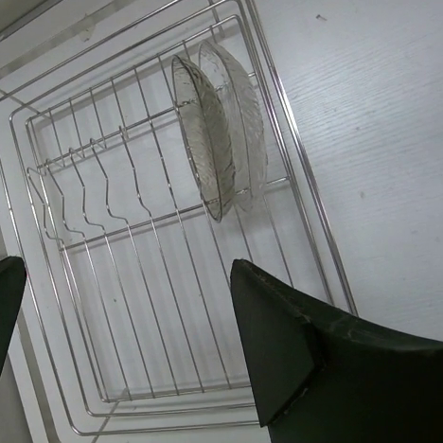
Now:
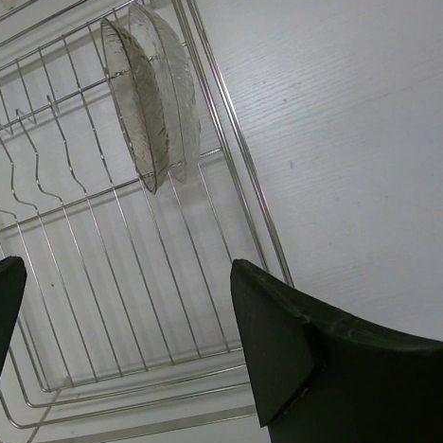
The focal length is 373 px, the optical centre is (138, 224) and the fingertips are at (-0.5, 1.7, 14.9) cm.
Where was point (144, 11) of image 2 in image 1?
[215, 51]
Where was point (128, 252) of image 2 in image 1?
[189, 273]
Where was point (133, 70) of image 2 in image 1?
[203, 108]
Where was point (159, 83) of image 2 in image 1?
[226, 111]
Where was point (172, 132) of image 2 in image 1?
[238, 159]
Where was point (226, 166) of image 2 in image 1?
[292, 194]
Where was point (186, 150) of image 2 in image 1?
[253, 179]
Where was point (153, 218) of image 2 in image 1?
[215, 241]
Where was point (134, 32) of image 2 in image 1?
[204, 66]
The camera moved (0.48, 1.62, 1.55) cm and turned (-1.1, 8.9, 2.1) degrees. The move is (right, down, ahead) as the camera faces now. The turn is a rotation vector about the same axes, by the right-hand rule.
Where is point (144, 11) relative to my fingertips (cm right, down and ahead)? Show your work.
Match in image 1: (215, 51)
Lens distortion: small
Without the rotation = (215, 51) rotated by (1.1, -8.9, -2.1) degrees = (150, 44)
Parallax in y = 44 - 11 = 33 px
Pixels from centre = 44 - 224 = -180 px
Depth = (focal length * move down - pixels from centre * move ahead) / parallax = (373 * 1.62 - (-180) * 1.55) / 33 = (604.26 - (-279)) / 33 = 883.26 / 33 = 26.8 cm
Right of the camera ≈ 0.4 cm
Down from the camera ≈ -15.5 cm
Offset = (right, down, depth) - fingertips = (0.4, -15.5, 26.8) - (-0.5, 1.7, 14.9) = (0.9, -17.2, 11.9) cm
Would closing now pinch that exact spot? no
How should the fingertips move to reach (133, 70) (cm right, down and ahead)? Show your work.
Match in image 1: (203, 108)
Lens distortion: small
Without the rotation = (203, 108) rotated by (1.1, -8.9, -2.1) degrees = (140, 101)
Parallax in y = 101 - 70 = 31 px
Pixels from centre = 101 - 224 = -123 px
Depth = (focal length * move down - pixels from centre * move ahead) / parallax = (373 * 1.62 - (-123) * 1.55) / 31 = (604.26 - (-190.65)) / 31 = 794.91 / 31 = 25.6 cm
Right of the camera = (x - centre x) * depth / focal length = (133 - 138) * 25.6 / 373 = -0.3 cm
Down from the camera = (y - centre y) * depth / focal length = (70 - 224) * 25.6 / 373 = -10.6 cm
Offset = (right, down, depth) - fingertips = (-0.3, -10.6, 25.6) - (-0.5, 1.7, 14.9) = (0.2, -12.3, 10.7) cm
Would closing now pinch that exact spot? no
